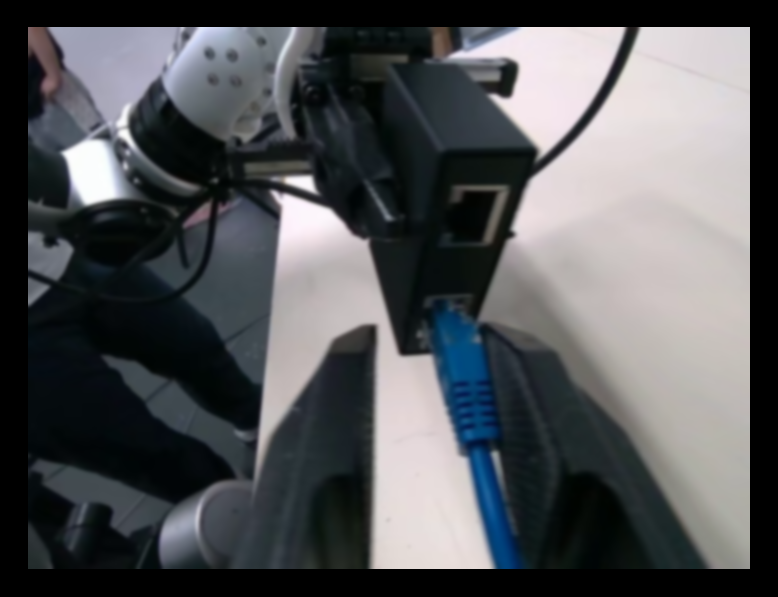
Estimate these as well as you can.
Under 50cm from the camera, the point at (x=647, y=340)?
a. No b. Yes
b
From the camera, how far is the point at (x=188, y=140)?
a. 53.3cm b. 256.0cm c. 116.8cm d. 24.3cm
d
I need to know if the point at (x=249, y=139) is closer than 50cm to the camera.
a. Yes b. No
a
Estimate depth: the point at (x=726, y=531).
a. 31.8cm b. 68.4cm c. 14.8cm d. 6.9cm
c
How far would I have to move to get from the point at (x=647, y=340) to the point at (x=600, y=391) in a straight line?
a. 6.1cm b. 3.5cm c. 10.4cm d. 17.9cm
b
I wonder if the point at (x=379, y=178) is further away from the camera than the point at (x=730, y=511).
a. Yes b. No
b
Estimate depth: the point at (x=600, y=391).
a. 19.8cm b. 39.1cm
a
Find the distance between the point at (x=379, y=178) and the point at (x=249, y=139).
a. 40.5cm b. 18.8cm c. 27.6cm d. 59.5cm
b
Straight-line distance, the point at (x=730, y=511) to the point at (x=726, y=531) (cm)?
0.7cm
